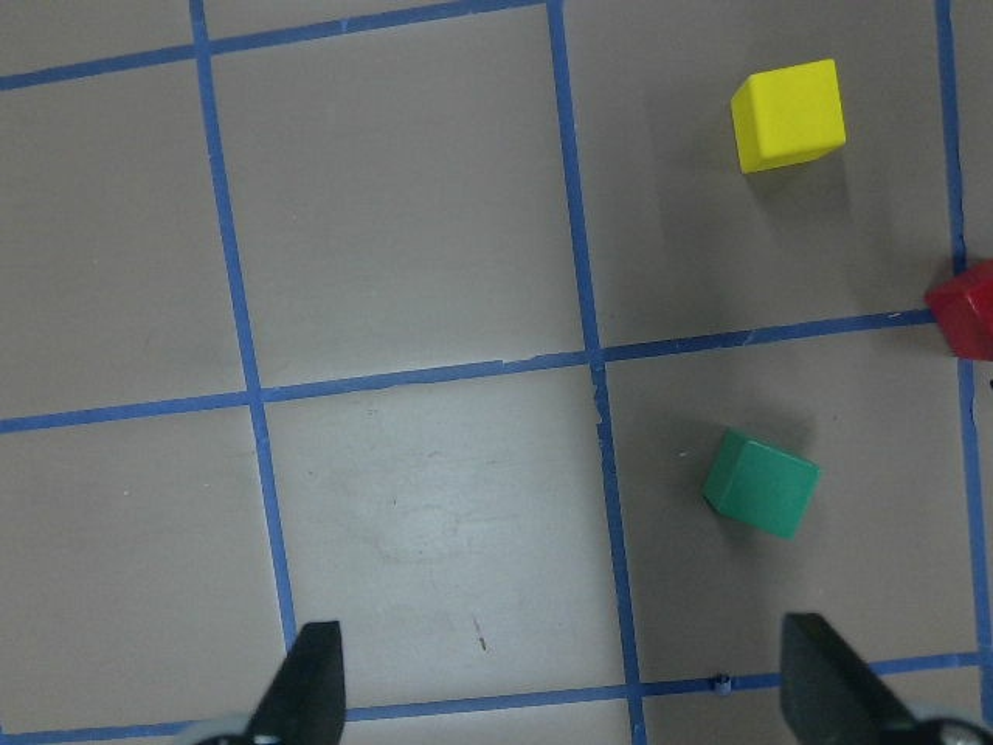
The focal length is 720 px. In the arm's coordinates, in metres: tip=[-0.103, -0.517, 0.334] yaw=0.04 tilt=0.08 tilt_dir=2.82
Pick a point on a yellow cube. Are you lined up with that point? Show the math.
Yellow cube: at (787, 117)
Going straight down, the gripper lands at: (555, 420)
Error right in the image: about 0.137 m
Error up in the image: about 0.186 m
Image right, in the arm's axes = (cos(yaw), sin(yaw)) = (cos(0.04), sin(0.04)) = (0.999, 0.040)
Image up, in the arm's axes = (-sin(yaw), cos(yaw)) = (-0.040, 0.999)
Move = error right * image right + error up * image up = 0.137 * (0.999, 0.040) + 0.186 * (-0.040, 0.999) = (0.129, 0.191) m
New position = tip + move = (-0.103, -0.517) + (0.129, 0.191) = (0.026, -0.326) m
Length of the move = sqrt(0.129^2 + 0.191^2) = 0.230 m
Lined up (within 0.02 m)? 0.230 >= 0.02, so no
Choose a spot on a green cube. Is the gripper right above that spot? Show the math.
Green cube: at (761, 485)
Going straight down, the gripper lands at: (555, 420)
Error right in the image: about 0.127 m
Error up in the image: about -0.035 m
Image right, in the arm's axes = (cos(yaw), sin(yaw)) = (cos(0.04), sin(0.04)) = (0.999, 0.040)
Image up, in the arm's axes = (-sin(yaw), cos(yaw)) = (-0.040, 0.999)
Move = error right * image right + error up * image up = 0.127 * (0.999, 0.040) + (-0.035) * (-0.040, 0.999) = (0.128, -0.030) m
New position = tip + move = (-0.103, -0.517) + (0.128, -0.030) = (0.025, -0.547) m
Length of the move = sqrt(0.128^2 + (-0.030)^2) = 0.131 m
Lined up (within 0.02 m)? 0.131 >= 0.02, so no
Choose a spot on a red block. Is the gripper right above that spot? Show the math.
Red block: at (959, 303)
Going straight down, the gripper lands at: (555, 420)
Error right in the image: about 0.245 m
Error up in the image: about 0.076 m
Image right, in the arm's axes = (cos(yaw), sin(yaw)) = (cos(0.04), sin(0.04)) = (0.999, 0.040)
Image up, in the arm's axes = (-sin(yaw), cos(yaw)) = (-0.040, 0.999)
Move = error right * image right + error up * image up = 0.245 * (0.999, 0.040) + 0.076 * (-0.040, 0.999) = (0.242, 0.086) m
New position = tip + move = (-0.103, -0.517) + (0.242, 0.086) = (0.139, -0.431) m
Length of the move = sqrt(0.242^2 + 0.086^2) = 0.257 m
Lined up (within 0.02 m)? 0.257 >= 0.02, so no
